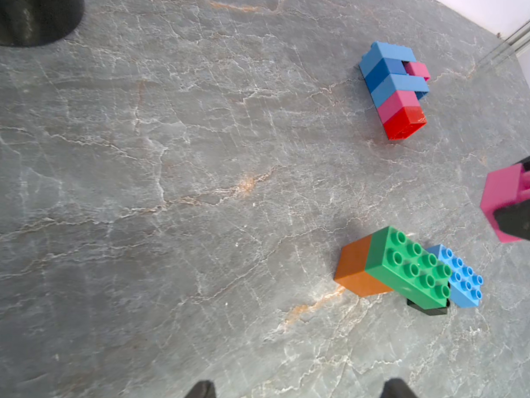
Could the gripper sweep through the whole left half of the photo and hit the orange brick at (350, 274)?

no

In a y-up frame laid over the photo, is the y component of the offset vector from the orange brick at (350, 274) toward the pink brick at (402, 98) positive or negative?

positive

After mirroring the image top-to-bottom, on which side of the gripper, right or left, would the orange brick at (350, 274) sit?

right

